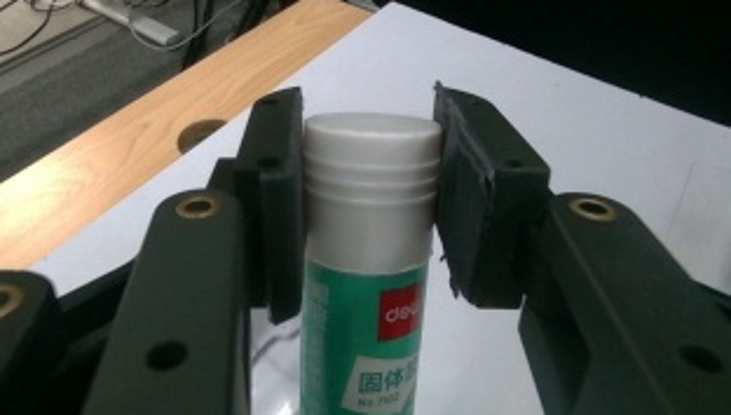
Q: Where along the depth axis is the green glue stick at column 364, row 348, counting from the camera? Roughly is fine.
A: 11 cm.
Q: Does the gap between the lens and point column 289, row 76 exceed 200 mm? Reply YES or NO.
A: YES.
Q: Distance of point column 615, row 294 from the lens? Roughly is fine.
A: 6 cm.
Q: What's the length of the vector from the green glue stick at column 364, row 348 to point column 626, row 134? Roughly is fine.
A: 37 cm.
